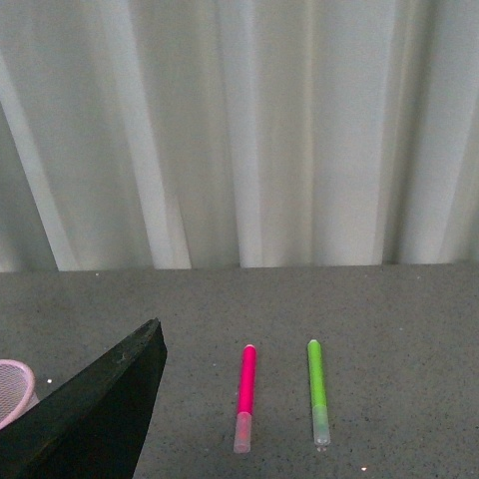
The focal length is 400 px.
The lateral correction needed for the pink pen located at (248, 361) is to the left.
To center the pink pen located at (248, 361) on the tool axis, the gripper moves 5 cm to the left and 28 cm down.
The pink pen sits 46 cm from the camera.
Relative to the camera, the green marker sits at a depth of 43 cm.
